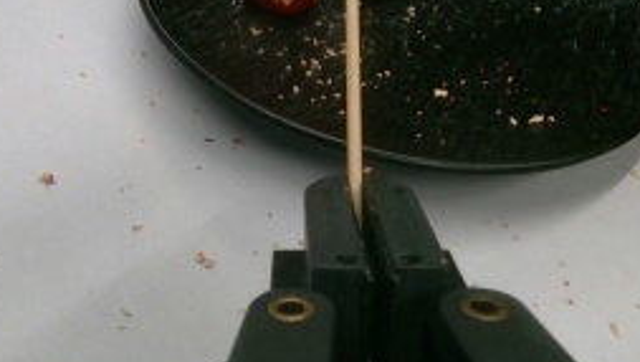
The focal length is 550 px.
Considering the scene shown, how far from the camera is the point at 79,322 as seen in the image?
0.440 ft

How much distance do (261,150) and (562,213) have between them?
0.10m

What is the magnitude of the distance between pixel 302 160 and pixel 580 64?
0.12m

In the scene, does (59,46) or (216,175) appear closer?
(216,175)

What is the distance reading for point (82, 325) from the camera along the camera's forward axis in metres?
0.13

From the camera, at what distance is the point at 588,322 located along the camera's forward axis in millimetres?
157

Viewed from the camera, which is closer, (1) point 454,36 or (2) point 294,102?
(2) point 294,102

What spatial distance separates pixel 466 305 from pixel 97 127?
0.14 metres

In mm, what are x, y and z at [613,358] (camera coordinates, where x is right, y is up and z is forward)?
(79, -48, 151)

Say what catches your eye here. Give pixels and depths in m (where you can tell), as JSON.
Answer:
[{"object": "black plate", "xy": [519, 39], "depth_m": 0.228}, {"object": "wooden skewer", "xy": [350, 39]}]

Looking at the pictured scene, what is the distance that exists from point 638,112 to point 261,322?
0.17 meters

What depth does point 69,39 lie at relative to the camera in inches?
7.90

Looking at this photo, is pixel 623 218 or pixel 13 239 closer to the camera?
pixel 13 239

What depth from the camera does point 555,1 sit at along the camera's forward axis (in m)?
0.24

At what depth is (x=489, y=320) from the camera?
0.07 metres

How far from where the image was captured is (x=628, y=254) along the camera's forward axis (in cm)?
17.5

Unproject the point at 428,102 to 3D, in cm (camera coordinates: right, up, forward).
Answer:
(3.7, 2.7, 19.1)

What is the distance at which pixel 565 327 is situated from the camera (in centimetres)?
15.5
